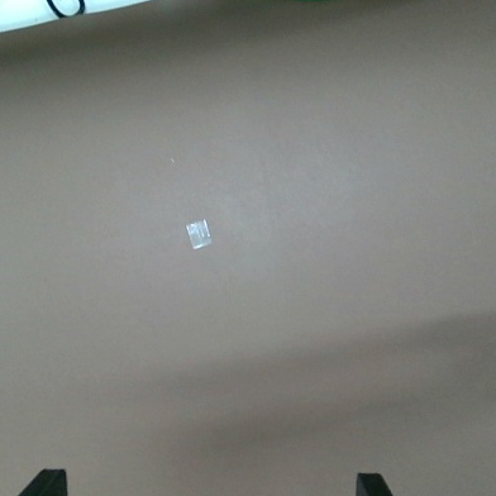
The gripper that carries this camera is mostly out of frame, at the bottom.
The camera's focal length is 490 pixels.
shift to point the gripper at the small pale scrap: 1.7 inches left; 4.1 inches up.
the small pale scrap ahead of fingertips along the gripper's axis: 17.0 inches.
